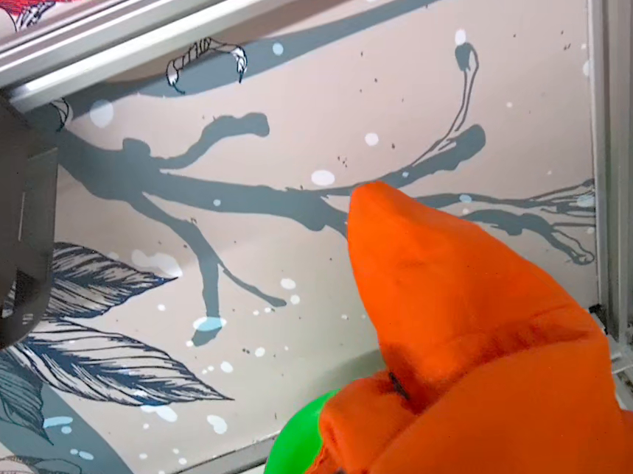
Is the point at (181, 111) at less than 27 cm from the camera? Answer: no
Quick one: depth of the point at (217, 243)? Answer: Estimated at 44.8 cm.
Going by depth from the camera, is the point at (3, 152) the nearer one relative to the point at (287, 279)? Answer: yes
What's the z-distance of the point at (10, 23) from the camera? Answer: 33.4 cm or so.
